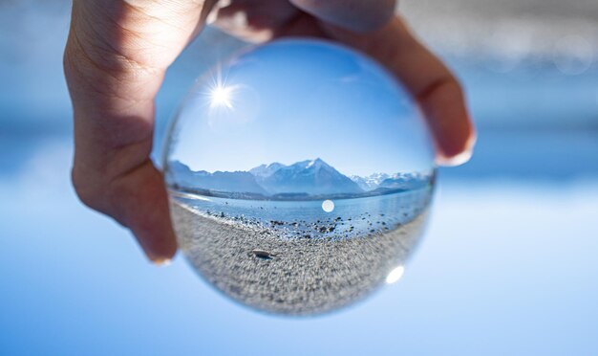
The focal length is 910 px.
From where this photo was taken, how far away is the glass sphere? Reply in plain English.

I'd say 257 millimeters.

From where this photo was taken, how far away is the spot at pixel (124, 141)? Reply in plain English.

I'd say 302 millimeters.

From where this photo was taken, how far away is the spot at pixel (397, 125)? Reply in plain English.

I'd say 275 millimeters.

